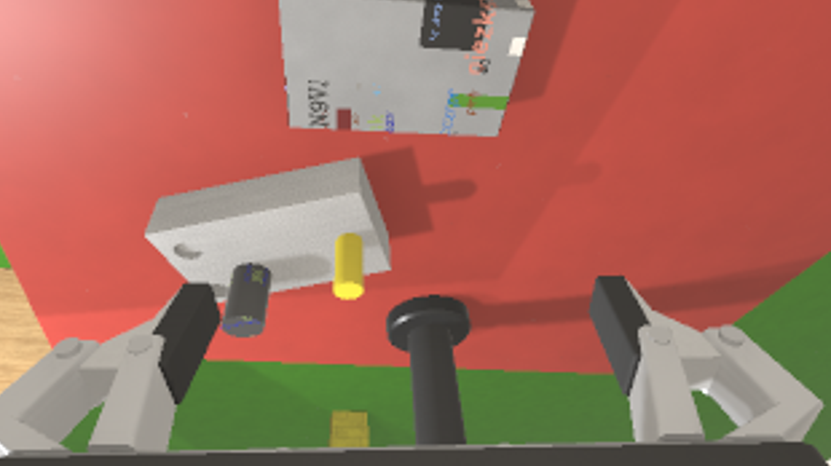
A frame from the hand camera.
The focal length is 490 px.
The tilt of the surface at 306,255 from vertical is 90 deg.
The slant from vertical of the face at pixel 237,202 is 1 deg.
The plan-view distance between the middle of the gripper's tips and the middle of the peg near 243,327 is 9.5 inches.
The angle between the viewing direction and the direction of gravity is 50 deg.
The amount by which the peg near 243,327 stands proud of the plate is 1.8 inches.
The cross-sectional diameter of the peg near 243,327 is 1.2 inches.
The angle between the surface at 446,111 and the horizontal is 0 deg.
